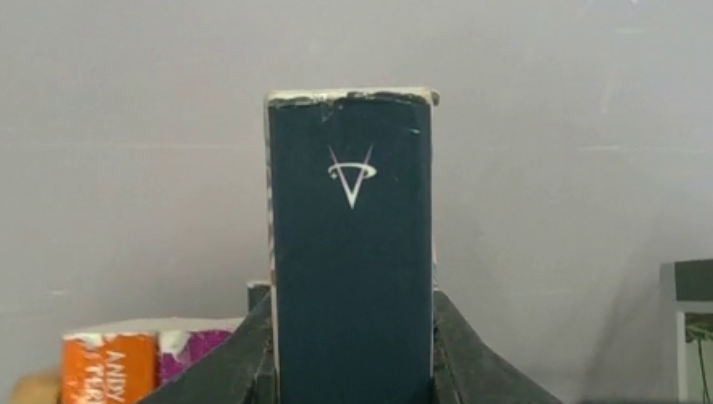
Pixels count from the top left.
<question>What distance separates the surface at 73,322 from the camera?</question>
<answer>approx. 326 mm</answer>
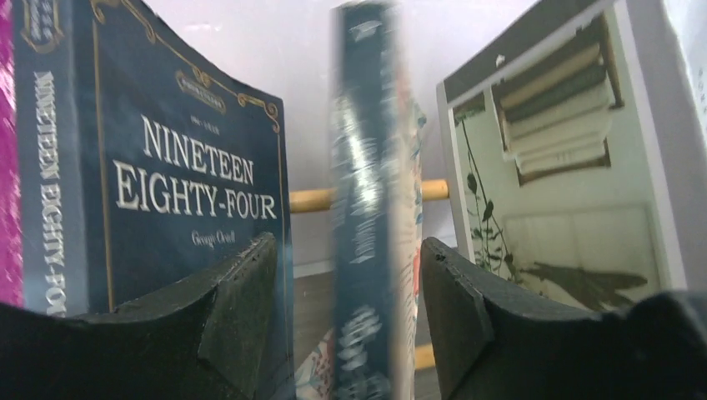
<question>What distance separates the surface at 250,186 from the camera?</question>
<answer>approx. 187 mm</answer>
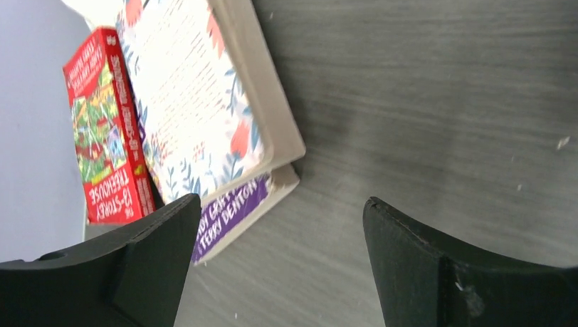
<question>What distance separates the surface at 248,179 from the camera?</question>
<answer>approx. 203 mm</answer>
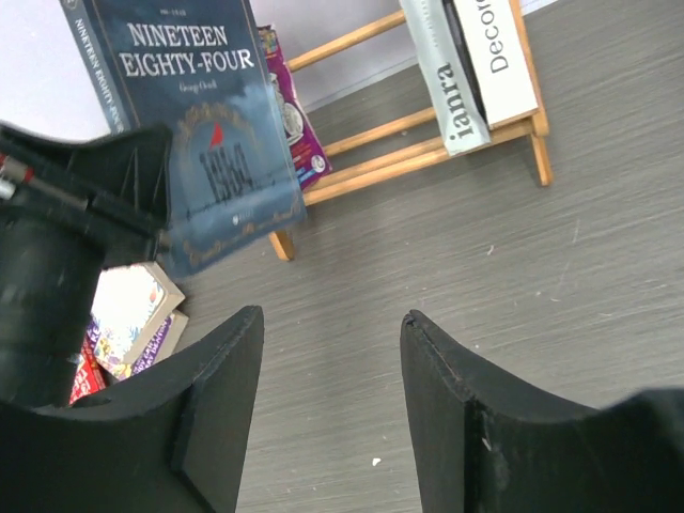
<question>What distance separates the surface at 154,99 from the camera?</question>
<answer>approx. 299 mm</answer>
